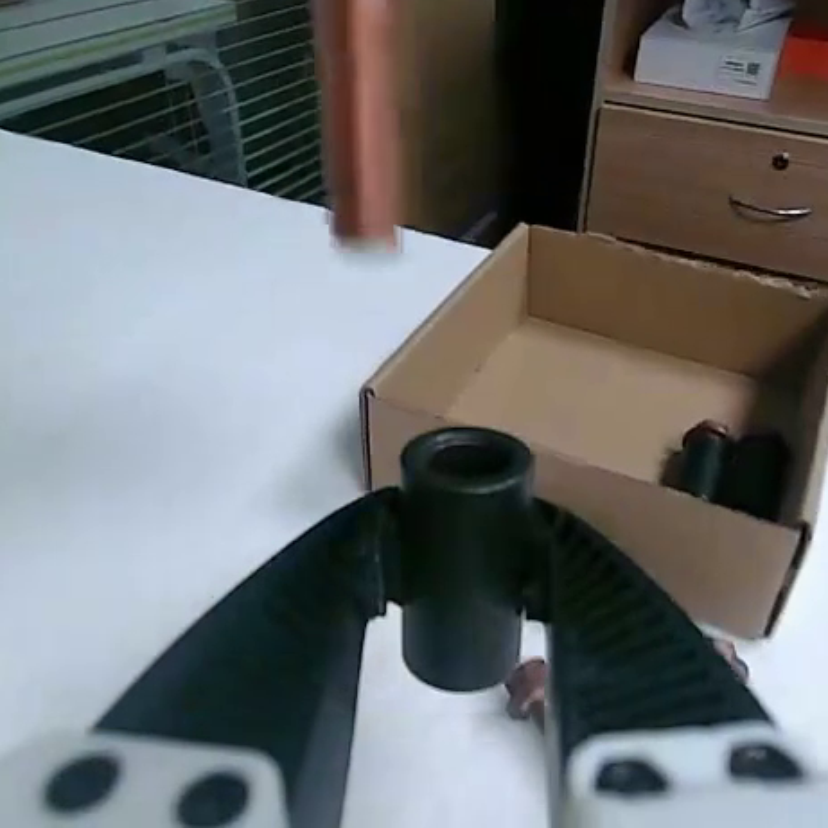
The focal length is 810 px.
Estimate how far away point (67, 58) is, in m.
0.801
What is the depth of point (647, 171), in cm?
113.7
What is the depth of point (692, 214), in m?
1.145
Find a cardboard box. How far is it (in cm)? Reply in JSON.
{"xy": [590, 347], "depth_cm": 39.4}
